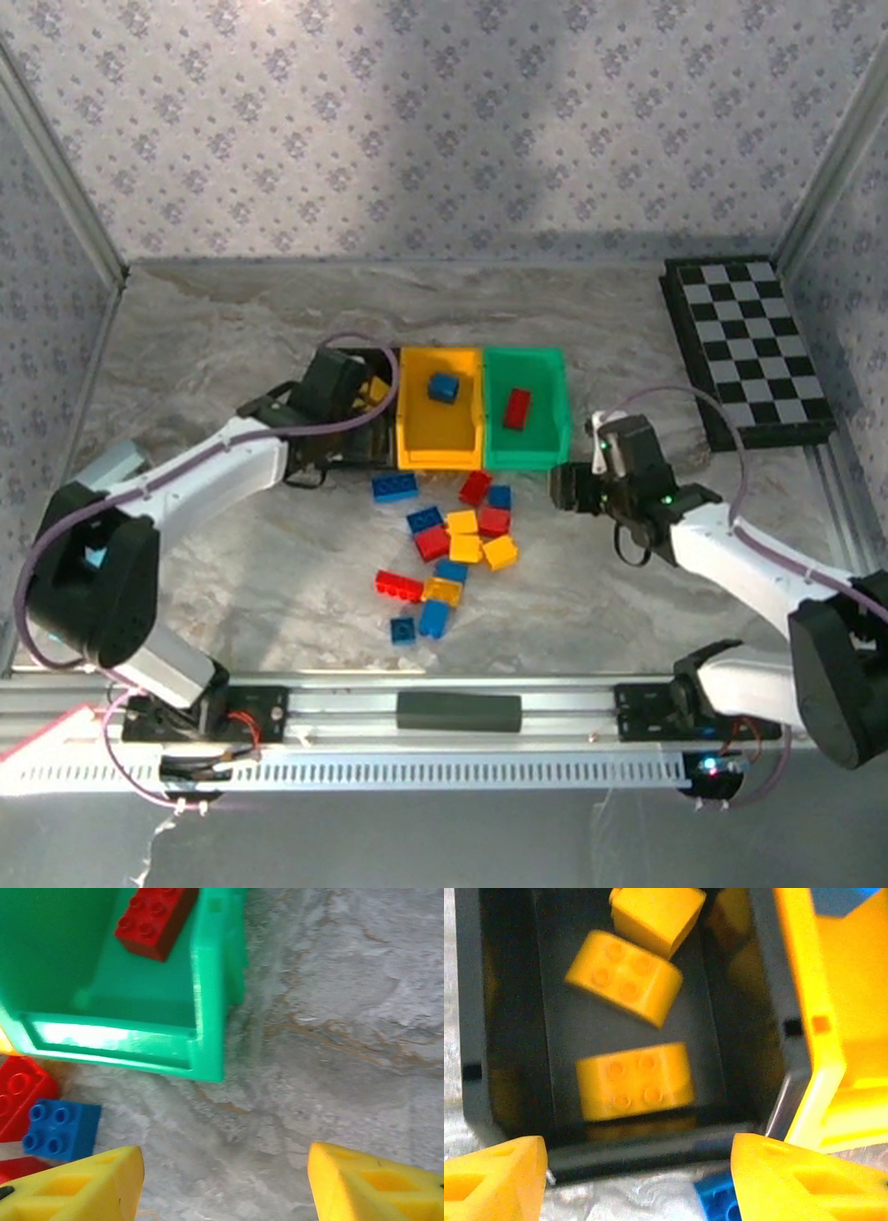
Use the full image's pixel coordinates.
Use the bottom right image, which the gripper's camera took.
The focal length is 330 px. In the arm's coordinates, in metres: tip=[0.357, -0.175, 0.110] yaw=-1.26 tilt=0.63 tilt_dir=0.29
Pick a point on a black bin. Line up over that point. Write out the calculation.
Black bin: at (471, 997)
Going straight down, the gripper lands at: (635, 1132)
Gap right in the image ≈ -0.059 m
Gap up in the image ≈ 0.049 m
Image right, in the arm's axes = (cos(yaw), sin(yaw)) = (cos(-1.26), sin(-1.26)) = (0.306, -0.952)
Image up, in the arm's axes = (-sin(yaw), cos(yaw)) = (0.952, 0.306)
Move = gap right × image right + gap up × image up = -0.059 × (0.306, -0.952) + 0.049 × (0.952, 0.306) = (0.029, 0.071) m
New position = tip + move = (0.357, -0.175) + (0.029, 0.071) = (0.386, -0.104) m
Length of the move = √(0.029² + 0.071²) = 0.077 m
Lined up to begin with (within 0.02 m)? 0.077 ≥ 0.02, so no
